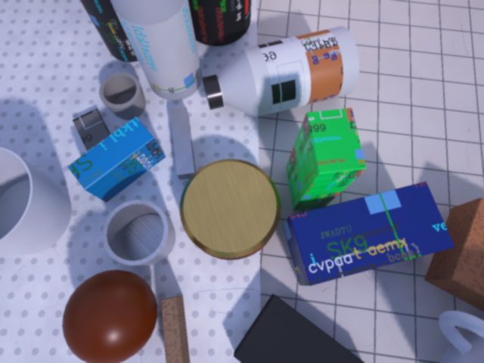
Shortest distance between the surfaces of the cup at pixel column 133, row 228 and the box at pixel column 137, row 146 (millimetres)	27 mm
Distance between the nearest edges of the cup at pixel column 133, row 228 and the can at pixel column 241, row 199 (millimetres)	10 mm
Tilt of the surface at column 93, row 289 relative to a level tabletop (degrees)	37°
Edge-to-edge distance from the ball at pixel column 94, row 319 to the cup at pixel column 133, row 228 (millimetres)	5 mm
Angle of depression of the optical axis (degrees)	73°
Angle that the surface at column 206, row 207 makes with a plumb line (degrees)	90°
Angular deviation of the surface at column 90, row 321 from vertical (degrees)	84°
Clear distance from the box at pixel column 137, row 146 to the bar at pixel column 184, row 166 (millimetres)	11 mm
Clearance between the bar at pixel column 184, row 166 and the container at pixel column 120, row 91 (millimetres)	28 mm
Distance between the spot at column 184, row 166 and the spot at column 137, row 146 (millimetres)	47 mm
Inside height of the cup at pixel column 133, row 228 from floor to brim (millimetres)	37 mm
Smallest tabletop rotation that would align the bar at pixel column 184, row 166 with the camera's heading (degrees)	9°
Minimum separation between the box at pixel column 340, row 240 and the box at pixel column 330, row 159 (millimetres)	7 mm
